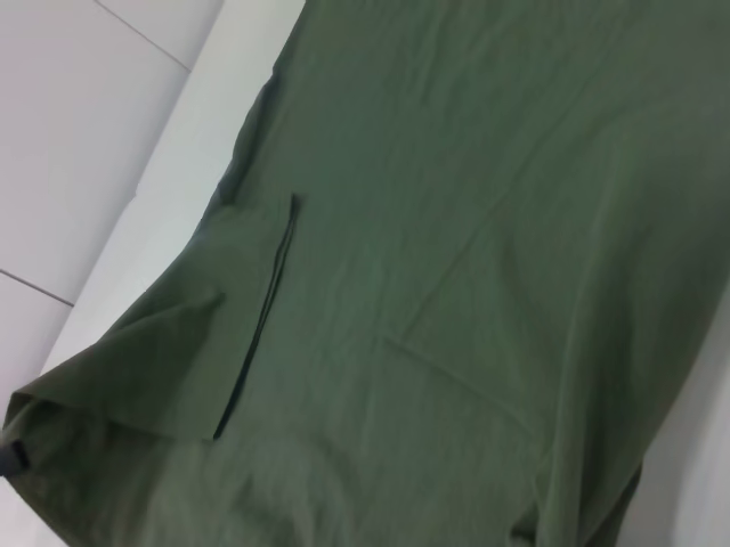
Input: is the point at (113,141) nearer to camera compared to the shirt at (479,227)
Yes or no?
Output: no
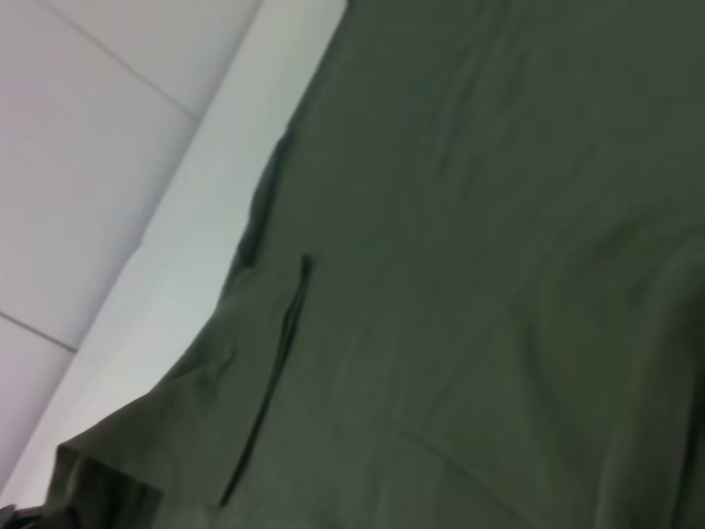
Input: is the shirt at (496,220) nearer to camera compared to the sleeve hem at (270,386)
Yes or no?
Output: yes
